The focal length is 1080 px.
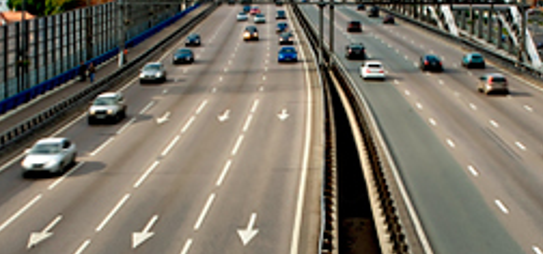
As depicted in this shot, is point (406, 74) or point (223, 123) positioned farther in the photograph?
point (406, 74)

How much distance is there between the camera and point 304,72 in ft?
253

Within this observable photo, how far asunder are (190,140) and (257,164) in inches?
262

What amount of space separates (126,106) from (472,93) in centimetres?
2070

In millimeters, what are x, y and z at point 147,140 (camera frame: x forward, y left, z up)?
(48198, 5479, -621)

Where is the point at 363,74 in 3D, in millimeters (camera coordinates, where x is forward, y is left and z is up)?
(70207, -5992, 3448)

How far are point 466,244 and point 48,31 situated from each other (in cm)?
4051

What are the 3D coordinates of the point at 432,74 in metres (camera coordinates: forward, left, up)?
(74.82, -11.22, 3.69)

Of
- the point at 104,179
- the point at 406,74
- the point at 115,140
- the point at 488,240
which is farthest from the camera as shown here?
the point at 406,74

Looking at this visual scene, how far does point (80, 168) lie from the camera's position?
41.6m

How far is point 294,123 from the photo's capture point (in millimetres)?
53201

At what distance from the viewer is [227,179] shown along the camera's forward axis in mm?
39269

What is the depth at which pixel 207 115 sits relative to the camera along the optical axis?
5647 cm

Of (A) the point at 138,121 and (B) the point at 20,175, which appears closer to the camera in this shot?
(B) the point at 20,175

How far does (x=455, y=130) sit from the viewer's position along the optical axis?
50.3 meters

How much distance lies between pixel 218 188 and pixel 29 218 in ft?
23.5

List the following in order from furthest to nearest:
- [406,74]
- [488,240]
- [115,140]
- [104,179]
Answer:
[406,74] → [115,140] → [104,179] → [488,240]

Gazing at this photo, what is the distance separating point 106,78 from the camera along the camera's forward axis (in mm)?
67235

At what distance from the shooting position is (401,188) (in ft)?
123

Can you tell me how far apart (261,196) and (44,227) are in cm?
764

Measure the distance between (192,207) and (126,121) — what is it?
20462mm

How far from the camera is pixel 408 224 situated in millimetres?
32341
